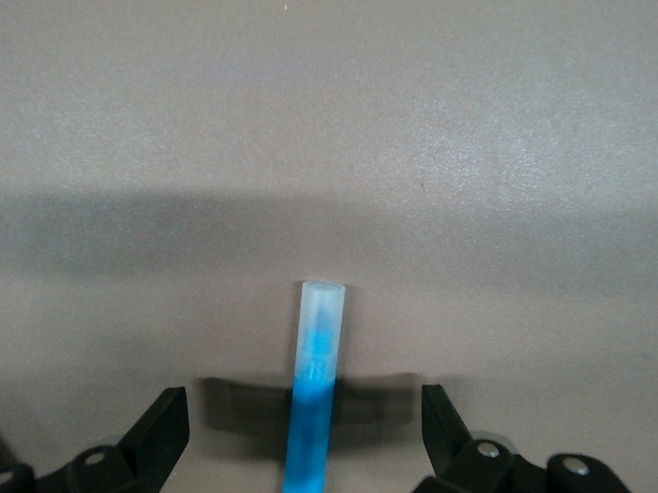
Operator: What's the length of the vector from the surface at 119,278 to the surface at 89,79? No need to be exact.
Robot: approximately 71 millimeters
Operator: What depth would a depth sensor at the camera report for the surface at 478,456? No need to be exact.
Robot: approximately 101 millimeters
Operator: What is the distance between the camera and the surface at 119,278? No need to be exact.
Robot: approximately 146 millimeters
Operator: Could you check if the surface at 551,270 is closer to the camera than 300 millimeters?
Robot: yes
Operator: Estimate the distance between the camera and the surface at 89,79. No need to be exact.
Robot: approximately 137 millimeters
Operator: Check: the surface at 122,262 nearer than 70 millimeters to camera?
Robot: no
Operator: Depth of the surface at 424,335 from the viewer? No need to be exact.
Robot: approximately 150 millimeters
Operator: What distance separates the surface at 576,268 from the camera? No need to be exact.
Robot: approximately 147 millimeters
